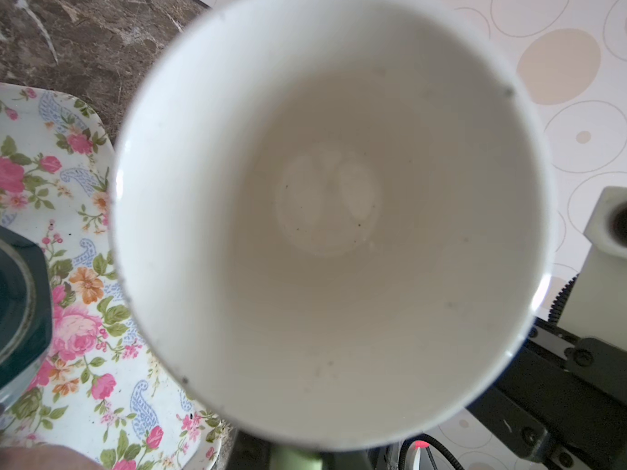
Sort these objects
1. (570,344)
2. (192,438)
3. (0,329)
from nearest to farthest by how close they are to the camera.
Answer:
(0,329) → (570,344) → (192,438)

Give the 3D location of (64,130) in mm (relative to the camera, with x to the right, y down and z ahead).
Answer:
(-197, -77, 227)

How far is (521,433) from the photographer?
0.168 m

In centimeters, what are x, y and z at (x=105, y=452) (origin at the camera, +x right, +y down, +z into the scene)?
(-13.5, 13.1, 19.3)

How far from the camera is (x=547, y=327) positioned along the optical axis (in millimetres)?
186

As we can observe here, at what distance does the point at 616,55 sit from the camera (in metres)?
0.480

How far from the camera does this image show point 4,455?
0.353ft

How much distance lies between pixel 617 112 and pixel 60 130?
2.357ft

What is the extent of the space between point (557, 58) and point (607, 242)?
49.0 centimetres

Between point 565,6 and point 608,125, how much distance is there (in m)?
0.184

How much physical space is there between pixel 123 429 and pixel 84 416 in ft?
0.093

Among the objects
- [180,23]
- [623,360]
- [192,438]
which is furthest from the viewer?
[180,23]

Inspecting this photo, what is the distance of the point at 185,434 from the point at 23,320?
0.642ft

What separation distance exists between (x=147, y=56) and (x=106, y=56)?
2.21 inches

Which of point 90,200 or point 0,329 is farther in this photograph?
point 90,200

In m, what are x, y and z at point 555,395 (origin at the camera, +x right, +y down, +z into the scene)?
(0.121, 0.076, 0.166)

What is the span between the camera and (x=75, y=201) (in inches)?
8.64

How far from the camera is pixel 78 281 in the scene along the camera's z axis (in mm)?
206

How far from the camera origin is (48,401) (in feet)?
0.574

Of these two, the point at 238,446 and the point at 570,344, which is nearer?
the point at 238,446

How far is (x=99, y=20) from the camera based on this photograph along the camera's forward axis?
289 millimetres

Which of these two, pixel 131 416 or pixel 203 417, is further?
pixel 203 417

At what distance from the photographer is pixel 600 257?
17.3 cm
